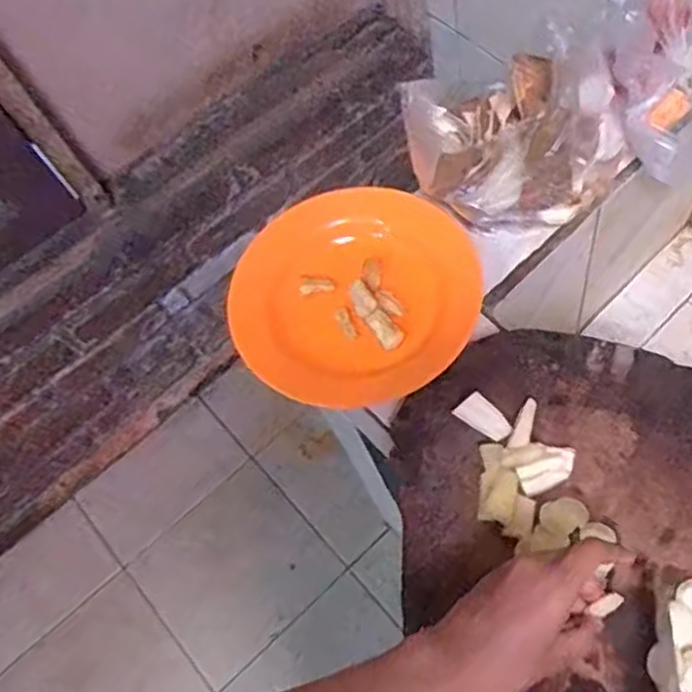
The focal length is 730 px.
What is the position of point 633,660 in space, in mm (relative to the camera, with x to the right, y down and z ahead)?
(192, 208, 460)

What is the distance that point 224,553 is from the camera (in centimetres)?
136.8

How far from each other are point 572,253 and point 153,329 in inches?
32.81

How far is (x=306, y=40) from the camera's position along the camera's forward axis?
1202 millimetres

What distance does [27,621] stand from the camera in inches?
53.97

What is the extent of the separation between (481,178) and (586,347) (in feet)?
0.550

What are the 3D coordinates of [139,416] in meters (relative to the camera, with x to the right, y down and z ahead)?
(-0.376, 0.131, 1.438)

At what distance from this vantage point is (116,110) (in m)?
1.118

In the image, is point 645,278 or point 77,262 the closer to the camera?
point 645,278

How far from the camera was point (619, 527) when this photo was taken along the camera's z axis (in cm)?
49.6

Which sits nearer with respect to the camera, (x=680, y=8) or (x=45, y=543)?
(x=680, y=8)

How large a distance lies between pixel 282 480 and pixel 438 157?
0.955 meters

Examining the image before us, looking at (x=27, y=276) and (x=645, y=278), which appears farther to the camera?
(x=27, y=276)

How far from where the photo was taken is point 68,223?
1108mm

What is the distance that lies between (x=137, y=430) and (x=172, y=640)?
0.392 meters

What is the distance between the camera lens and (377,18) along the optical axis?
3.991ft

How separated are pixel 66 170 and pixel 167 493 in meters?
0.653

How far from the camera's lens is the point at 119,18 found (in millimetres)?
1059

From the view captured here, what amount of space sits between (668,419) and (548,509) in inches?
4.80

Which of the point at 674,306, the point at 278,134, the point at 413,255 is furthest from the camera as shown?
the point at 278,134

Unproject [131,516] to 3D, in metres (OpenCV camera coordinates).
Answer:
(-0.389, 0.318, 1.437)

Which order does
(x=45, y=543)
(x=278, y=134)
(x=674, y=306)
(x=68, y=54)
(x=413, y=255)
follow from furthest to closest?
(x=45, y=543), (x=278, y=134), (x=68, y=54), (x=674, y=306), (x=413, y=255)

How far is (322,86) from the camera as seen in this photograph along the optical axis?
122.5cm
